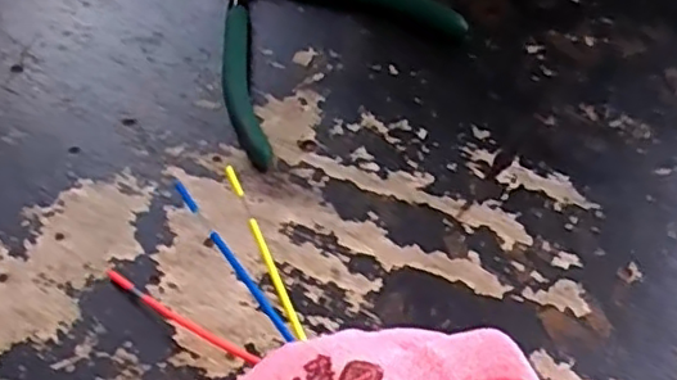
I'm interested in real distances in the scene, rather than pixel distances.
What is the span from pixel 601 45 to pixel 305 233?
0.185 meters

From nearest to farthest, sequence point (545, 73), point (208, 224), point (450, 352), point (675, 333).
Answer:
point (450, 352)
point (675, 333)
point (208, 224)
point (545, 73)

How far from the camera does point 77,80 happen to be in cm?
39.5

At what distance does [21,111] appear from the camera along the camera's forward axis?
383 millimetres

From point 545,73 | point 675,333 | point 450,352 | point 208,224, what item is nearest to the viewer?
point 450,352

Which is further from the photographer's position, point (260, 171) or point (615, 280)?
point (260, 171)

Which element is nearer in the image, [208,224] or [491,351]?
[491,351]

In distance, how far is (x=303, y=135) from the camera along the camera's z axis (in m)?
0.369

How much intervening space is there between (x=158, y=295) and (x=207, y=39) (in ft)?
0.471

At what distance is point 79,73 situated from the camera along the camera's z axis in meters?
0.397

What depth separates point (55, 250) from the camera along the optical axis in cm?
34.2

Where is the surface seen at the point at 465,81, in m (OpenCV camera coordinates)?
(0.065, -0.056, 0.385)

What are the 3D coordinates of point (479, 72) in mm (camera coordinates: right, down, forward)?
(73, -61, 387)

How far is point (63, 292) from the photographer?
33.1 cm

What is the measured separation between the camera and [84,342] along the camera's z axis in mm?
319

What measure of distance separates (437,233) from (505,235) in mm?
30

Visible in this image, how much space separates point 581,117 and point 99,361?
245 millimetres

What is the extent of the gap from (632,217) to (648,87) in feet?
0.252

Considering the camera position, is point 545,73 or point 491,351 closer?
point 491,351

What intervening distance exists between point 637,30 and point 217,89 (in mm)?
222

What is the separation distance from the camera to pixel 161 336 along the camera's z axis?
31.9 cm

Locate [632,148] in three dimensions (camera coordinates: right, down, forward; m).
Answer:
(0.140, -0.020, 0.354)

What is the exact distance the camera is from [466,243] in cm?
33.5
